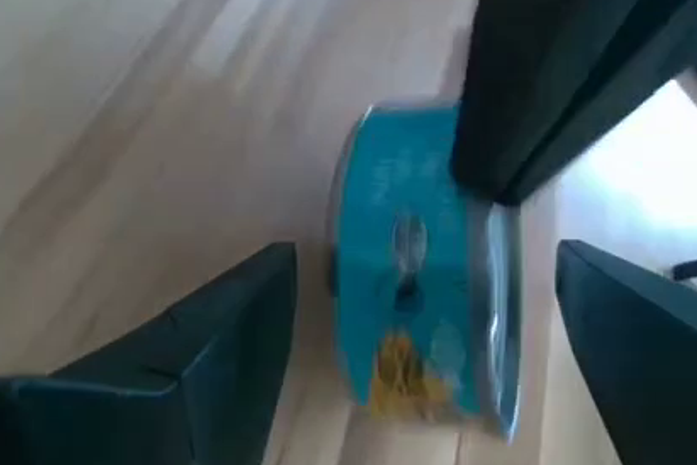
**How far should you strafe to line up with the albacore tuna can, in centimeters?**
left 0.2cm

**How far do you have to raise or lower the gripper, in its own frame, to point straight at the albacore tuna can, in centimeters?**
up 0.6cm

